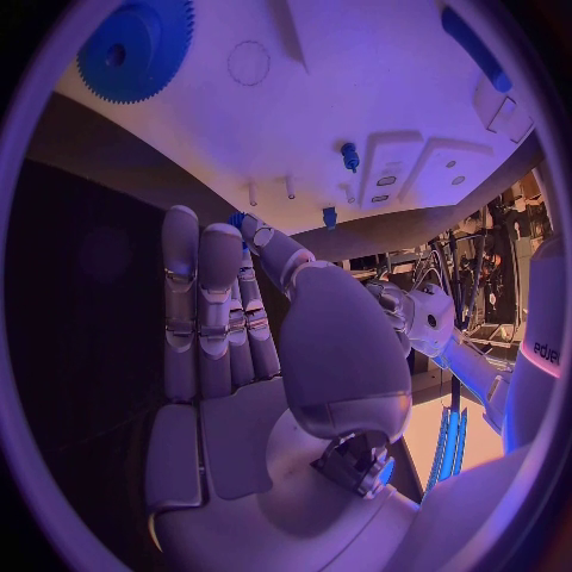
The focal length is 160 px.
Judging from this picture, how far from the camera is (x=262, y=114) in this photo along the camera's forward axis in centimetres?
8.7

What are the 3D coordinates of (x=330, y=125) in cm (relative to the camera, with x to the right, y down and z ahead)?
(3.8, -9.9, 9.8)

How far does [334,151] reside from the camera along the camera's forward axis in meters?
0.124

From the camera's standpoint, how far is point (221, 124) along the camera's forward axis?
0.087m

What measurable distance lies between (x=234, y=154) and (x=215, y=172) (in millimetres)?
27

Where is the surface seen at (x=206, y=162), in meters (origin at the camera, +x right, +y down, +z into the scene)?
(-0.065, -0.086, 0.116)

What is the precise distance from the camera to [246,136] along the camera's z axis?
0.101 meters

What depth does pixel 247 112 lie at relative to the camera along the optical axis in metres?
0.083

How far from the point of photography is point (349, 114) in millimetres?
87

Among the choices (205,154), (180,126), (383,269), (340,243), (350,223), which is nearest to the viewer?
(180,126)

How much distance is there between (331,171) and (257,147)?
0.081 metres

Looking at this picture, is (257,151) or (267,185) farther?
(267,185)

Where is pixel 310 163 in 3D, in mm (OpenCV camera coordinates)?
(28, -95, 138)

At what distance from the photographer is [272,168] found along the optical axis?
0.457ft

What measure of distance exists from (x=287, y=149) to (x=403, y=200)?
7.52 inches

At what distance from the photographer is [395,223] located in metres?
0.285

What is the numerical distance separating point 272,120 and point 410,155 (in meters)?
0.133

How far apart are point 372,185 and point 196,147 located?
0.184 meters

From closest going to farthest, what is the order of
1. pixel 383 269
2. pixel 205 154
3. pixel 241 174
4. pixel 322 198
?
pixel 205 154 → pixel 241 174 → pixel 322 198 → pixel 383 269

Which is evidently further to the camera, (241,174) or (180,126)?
(241,174)

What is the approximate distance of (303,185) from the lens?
169mm

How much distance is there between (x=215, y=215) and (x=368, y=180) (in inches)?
8.15

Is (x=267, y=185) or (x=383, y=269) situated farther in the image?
(x=383, y=269)
